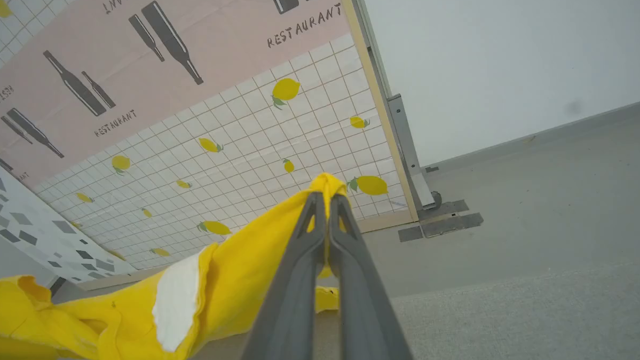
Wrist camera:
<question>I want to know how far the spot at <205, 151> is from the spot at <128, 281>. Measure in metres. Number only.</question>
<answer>1.019</answer>
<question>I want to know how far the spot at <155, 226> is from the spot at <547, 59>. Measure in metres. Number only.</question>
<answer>1.388</answer>
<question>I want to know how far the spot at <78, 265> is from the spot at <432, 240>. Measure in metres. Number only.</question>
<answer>1.603</answer>
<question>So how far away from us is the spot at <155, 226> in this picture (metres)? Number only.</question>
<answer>0.996</answer>
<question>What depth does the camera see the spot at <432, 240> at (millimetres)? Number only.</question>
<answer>799</answer>
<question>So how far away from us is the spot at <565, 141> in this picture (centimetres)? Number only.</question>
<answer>84.1</answer>
